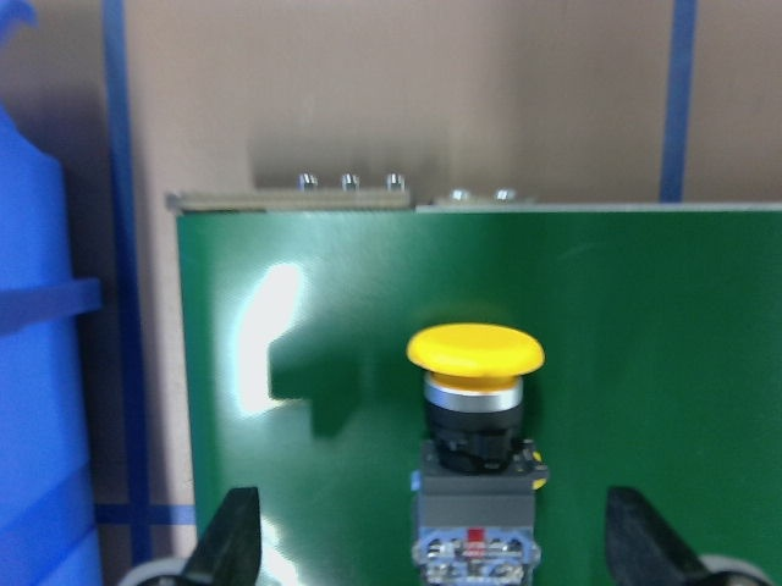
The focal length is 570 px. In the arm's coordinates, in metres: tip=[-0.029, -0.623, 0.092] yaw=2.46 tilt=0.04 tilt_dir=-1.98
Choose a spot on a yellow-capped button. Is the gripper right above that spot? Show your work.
Yellow-capped button: at (471, 350)
Where the gripper would land: (435, 479)
Offset right in the picture ≈ 0.012 m
Offset up in the picture ≈ 0.039 m
Picture right, in the arm's axes = (cos(yaw), sin(yaw)) = (cos(2.46), sin(2.46)) = (-0.777, 0.630)
Picture up, in the arm's axes = (-sin(yaw), cos(yaw)) = (-0.630, -0.777)
Move = offset right × picture right + offset up × picture up = 0.012 × (-0.777, 0.630) + 0.039 × (-0.630, -0.777) = (-0.034, -0.023) m
Target = tip + move = (-0.029, -0.623) + (-0.034, -0.023) = (-0.063, -0.646) m
Distance to move = √((-0.034)² + (-0.023)²) = 0.041 m
Lined up (within 0.02 m)? 0.041 ≥ 0.02, so no
